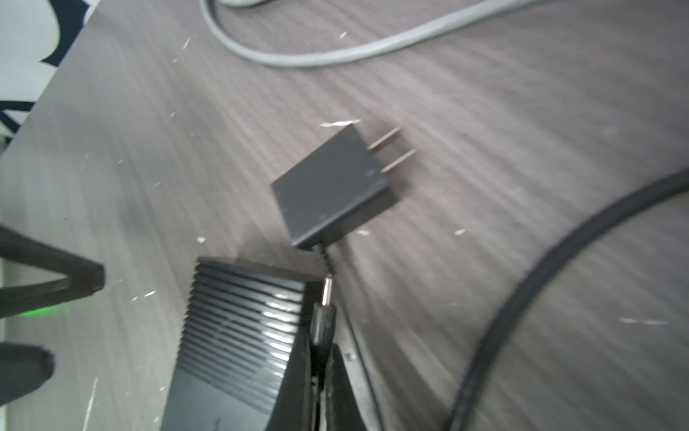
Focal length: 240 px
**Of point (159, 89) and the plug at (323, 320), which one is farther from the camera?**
point (159, 89)

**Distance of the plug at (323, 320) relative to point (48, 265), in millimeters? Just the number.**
154

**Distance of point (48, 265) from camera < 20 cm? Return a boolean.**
True

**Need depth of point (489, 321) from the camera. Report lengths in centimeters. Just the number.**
9.4

